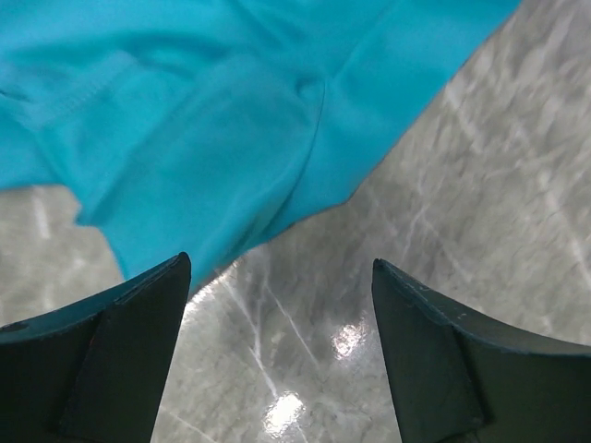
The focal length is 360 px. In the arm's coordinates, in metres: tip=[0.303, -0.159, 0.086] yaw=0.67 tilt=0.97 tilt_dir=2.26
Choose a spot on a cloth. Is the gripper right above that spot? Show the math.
Cloth: pixel (201, 124)
Going straight down, the gripper lands at: (287, 263)
Error right in the picture ≈ -0.049 m
Error up in the picture ≈ 0.078 m
Picture right, in the arm's axes = (cos(yaw), sin(yaw)) = (cos(0.67), sin(0.67)) = (0.784, 0.621)
Picture up, in the arm's axes = (-sin(yaw), cos(yaw)) = (-0.621, 0.784)
Move = error right × picture right + error up × picture up = -0.049 × (0.784, 0.621) + 0.078 × (-0.621, 0.784) = (-0.087, 0.031) m
Goal = tip + move = (0.303, -0.159) + (-0.087, 0.031) = (0.216, -0.128) m
Length of the move = √((-0.087)² + 0.031²) = 0.092 m
Lined up (within 0.02 m)? 0.092 ≥ 0.02, so no
